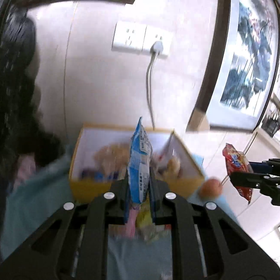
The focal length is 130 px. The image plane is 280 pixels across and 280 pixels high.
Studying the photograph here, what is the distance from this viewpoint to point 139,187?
0.099 meters

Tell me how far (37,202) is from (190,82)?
619 millimetres

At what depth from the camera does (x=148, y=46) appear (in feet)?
1.040

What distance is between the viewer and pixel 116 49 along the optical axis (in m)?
0.306

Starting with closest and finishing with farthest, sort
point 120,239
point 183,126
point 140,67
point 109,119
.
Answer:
1. point 120,239
2. point 140,67
3. point 109,119
4. point 183,126

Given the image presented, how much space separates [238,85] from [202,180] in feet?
1.562

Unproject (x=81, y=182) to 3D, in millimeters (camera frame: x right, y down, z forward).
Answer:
(-112, 82, 231)

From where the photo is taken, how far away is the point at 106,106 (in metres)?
0.402

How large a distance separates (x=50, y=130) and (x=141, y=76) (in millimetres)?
358

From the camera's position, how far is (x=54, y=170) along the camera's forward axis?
12.61 inches

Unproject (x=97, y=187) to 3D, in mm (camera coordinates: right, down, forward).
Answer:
(-86, 95, 245)

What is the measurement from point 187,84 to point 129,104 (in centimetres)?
22.1

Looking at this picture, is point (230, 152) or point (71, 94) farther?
point (71, 94)

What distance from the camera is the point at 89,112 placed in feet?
1.306

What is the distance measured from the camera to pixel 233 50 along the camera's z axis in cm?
33.4

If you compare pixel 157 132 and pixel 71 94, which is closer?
pixel 71 94

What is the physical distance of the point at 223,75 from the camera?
39.5 cm
